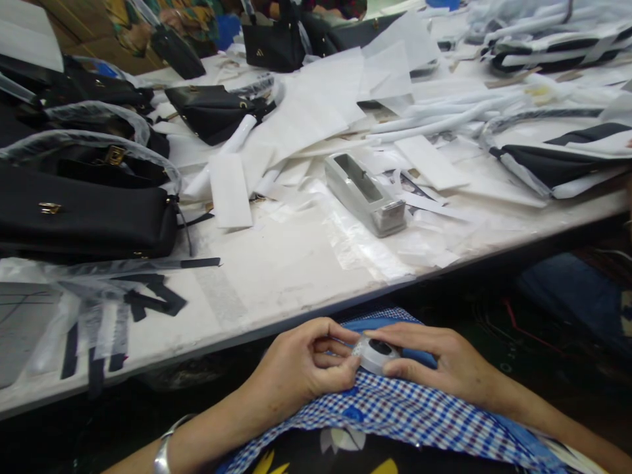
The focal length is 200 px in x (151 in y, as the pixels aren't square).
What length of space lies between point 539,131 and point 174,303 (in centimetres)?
92.0

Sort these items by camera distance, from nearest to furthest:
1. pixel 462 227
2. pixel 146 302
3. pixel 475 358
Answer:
pixel 475 358, pixel 462 227, pixel 146 302

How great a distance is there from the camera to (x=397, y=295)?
90.6 cm

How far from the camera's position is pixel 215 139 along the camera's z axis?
555mm

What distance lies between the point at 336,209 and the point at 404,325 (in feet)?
0.976

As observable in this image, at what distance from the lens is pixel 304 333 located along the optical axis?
0.698 feet

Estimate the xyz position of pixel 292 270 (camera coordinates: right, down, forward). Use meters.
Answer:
(-0.041, 0.081, 0.386)

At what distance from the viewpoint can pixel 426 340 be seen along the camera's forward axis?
19.9 centimetres

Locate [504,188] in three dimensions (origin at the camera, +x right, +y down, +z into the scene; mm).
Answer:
(376, -128, 369)

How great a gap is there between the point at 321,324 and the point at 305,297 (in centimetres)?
12.9

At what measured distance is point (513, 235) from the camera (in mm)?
323

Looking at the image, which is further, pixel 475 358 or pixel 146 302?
pixel 146 302

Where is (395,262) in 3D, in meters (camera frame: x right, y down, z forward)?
(0.138, 0.056, 0.335)

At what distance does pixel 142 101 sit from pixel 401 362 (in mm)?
1239

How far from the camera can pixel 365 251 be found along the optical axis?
1.197 ft

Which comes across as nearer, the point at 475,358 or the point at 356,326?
the point at 475,358

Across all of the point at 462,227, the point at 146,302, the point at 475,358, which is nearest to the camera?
the point at 475,358

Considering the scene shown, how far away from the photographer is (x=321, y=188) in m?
0.469

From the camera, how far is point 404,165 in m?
0.433

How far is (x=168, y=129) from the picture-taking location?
2.164 feet

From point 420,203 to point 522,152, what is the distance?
0.224 m

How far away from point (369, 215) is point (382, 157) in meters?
0.210

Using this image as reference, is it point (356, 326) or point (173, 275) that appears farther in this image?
point (173, 275)
